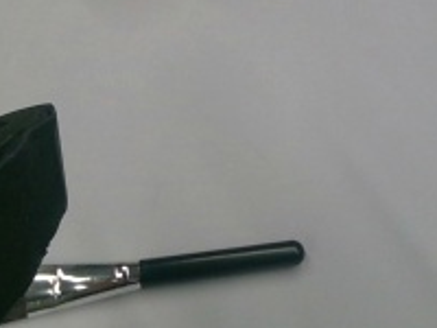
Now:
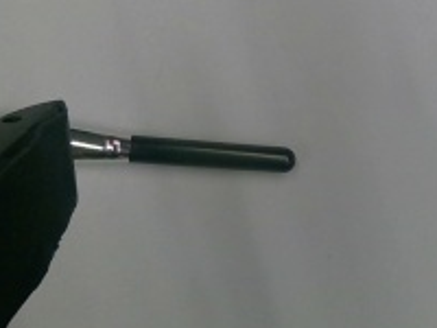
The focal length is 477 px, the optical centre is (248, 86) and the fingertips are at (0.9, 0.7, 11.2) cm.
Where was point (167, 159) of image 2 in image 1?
[178, 275]
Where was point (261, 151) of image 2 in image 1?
[270, 248]
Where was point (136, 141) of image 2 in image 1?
[145, 263]
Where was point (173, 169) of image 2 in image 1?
[185, 287]
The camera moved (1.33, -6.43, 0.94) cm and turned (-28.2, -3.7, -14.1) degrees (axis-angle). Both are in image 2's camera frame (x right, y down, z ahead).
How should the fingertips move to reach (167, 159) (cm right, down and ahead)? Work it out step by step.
Same point in image 1: (178, 275)
Lens distortion: small
Corrected for the turn = (178, 275) rotated by (28.2, 3.7, 14.1) degrees = (200, 15)
Parallax in y = 15 - 159 = -144 px
Pixels from centre = 15 - 86 = -71 px
Depth = (focal length * move down - pixels from centre * move ahead) / parallax = (477 * (-6.43) - (-71) * 0.94) / (-144) = (-3067.11 - (-66.74)) / (-144) = -3000.37 / (-144) = 20.8 cm
Right of the camera = (x - centre x) * depth / focal length = (167 - 248) * 20.8 / 477 = -3.5 cm
Down from the camera = (y - centre y) * depth / focal length = (159 - 86) * 20.8 / 477 = 3.2 cm
From the fingertips = (right, down, depth) - fingertips = (-3.5, 3.2, 20.8) - (0.9, 0.7, 11.2) = (-4.4, 2.5, 9.6) cm
Would closing now pinch that exact spot? no
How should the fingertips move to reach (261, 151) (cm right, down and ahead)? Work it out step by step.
Same point in image 1: (270, 248)
Lens distortion: small
Corrected for the turn = (270, 248) rotated by (28.2, 3.7, 14.1) degrees = (290, 13)
Parallax in y = 13 - 151 = -138 px
Pixels from centre = 13 - 86 = -73 px
Depth = (focal length * move down - pixels from centre * move ahead) / parallax = (477 * (-6.43) - (-73) * 0.94) / (-138) = (-3067.11 - (-68.62)) / (-138) = -2998.49 / (-138) = 21.7 cm
Right of the camera = (x - centre x) * depth / focal length = (261 - 248) * 21.7 / 477 = 0.6 cm
Down from the camera = (y - centre y) * depth / focal length = (151 - 86) * 21.7 / 477 = 3.0 cm
From the fingertips = (right, down, depth) - fingertips = (0.6, 3.0, 21.7) - (0.9, 0.7, 11.2) = (-0.3, 2.3, 10.5) cm
Would closing now pinch that exact spot? no
